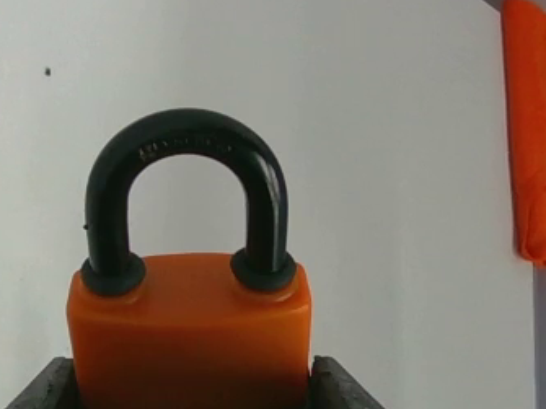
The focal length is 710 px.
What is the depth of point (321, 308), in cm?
53.4
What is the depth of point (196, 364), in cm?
12.2
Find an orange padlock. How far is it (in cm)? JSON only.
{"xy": [191, 339], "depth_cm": 11.9}
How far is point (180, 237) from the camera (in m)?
0.448
